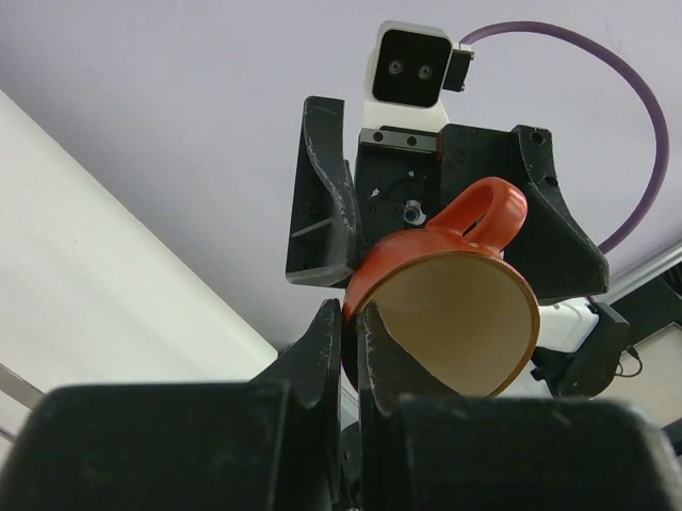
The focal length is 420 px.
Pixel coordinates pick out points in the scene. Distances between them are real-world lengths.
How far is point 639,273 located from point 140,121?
91.9 cm

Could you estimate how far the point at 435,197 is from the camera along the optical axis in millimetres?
241

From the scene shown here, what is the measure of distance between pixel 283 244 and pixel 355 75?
0.972 feet

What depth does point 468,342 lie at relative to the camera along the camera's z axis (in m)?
0.144

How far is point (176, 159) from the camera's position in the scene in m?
0.650

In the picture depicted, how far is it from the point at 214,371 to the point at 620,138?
73.8 cm

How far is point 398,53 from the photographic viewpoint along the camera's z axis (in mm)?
238

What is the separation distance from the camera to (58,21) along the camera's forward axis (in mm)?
567

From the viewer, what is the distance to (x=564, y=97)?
654mm

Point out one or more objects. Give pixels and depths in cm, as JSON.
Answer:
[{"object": "cup", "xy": [448, 293], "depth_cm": 13.7}]

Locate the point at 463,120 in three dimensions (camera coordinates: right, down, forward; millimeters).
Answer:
(185, -215, 657)

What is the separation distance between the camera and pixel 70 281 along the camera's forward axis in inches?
17.42

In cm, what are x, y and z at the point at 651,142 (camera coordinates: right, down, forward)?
(51.4, -19.2, 69.2)

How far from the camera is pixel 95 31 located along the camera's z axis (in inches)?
22.63

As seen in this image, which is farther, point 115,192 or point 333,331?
point 115,192

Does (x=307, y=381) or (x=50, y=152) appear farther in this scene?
(x=50, y=152)

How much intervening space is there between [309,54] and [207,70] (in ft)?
0.498
